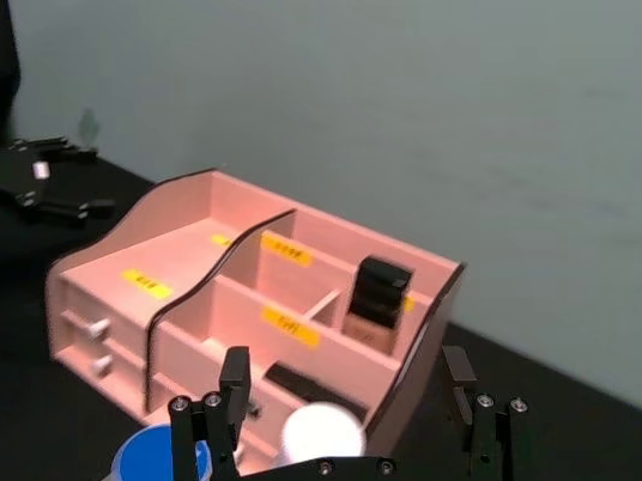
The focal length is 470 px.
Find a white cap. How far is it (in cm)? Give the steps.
Position in the image: (321, 431)
Opposite edges: (280, 436), (362, 426)
Apparent size = √((362 − 280)² + (436 − 426)²) = 83 px
True size ≈ 3.7 cm
Depth = focal length × true size / apparent size = 470 × 3.7 / 83 = 21.0 cm
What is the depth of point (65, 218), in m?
0.41
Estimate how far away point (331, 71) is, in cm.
58.1
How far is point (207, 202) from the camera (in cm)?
50.7
